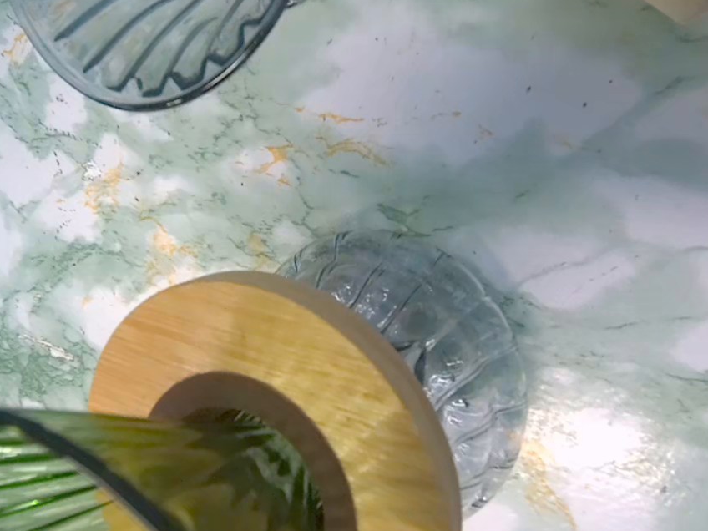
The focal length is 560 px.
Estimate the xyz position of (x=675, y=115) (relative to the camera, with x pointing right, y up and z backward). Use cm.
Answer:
(9.5, 4.1, -17.8)

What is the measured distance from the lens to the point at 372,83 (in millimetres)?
211

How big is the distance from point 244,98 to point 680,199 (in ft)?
0.525

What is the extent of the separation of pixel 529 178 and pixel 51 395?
0.929 feet

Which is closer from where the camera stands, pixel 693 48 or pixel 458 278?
pixel 693 48

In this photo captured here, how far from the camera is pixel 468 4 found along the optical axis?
195mm

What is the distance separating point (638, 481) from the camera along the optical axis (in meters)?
0.198

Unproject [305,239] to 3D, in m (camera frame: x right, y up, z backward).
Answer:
(-0.020, 0.010, -0.232)

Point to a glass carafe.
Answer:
(458, 336)

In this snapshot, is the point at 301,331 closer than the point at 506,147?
Yes

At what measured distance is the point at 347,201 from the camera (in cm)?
22.2

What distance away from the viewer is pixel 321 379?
0.372ft

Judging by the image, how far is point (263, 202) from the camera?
0.237 meters

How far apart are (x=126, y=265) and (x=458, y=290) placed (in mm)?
165

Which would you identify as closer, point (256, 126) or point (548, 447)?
point (548, 447)

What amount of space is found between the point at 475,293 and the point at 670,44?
0.091m

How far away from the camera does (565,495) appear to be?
0.208 meters

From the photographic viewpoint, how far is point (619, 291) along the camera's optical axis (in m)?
0.191

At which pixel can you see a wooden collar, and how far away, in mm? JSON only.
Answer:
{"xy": [327, 362], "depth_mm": 112}
